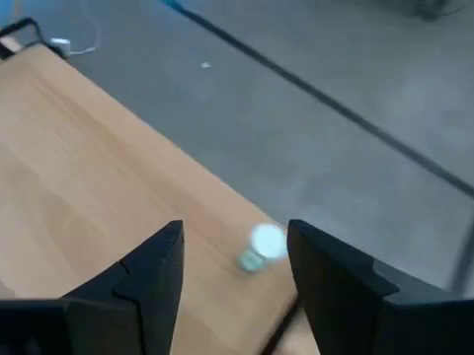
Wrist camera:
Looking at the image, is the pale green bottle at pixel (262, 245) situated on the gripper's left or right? right
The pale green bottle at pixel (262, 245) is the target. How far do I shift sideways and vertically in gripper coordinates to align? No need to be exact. right: 0.03m, then down: 0.07m
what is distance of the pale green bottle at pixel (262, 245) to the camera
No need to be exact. 0.23m
